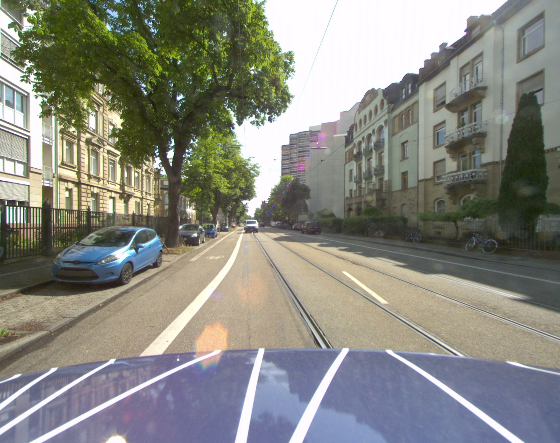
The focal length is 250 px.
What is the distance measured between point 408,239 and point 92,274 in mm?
19380

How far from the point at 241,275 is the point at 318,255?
548 cm

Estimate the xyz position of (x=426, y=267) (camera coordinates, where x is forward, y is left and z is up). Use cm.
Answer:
(948, -531, -170)

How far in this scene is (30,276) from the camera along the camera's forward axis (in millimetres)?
6658

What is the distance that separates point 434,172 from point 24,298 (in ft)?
97.0

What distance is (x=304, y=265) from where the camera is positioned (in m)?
9.40

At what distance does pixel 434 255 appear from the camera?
13593mm

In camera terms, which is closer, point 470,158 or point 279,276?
point 279,276

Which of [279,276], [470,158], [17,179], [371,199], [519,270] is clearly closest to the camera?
[279,276]

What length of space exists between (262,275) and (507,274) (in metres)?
8.05

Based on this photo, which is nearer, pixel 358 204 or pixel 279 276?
pixel 279 276

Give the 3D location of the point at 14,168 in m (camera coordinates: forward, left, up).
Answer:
(13.92, 16.13, 3.20)

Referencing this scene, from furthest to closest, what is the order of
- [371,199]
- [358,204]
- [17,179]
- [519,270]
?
[358,204], [371,199], [17,179], [519,270]

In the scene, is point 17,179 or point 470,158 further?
point 470,158

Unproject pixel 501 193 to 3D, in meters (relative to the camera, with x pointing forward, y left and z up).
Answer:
(13.05, -10.76, 1.36)

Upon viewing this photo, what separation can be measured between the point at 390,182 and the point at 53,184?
33.6 meters

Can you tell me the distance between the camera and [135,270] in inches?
259

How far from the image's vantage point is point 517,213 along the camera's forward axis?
40.4 ft

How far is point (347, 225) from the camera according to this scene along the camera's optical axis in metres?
30.3

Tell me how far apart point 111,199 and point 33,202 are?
32.0ft

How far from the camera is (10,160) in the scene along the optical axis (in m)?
13.7

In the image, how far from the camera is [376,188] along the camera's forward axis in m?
35.0

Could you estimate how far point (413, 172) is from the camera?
28.2 m
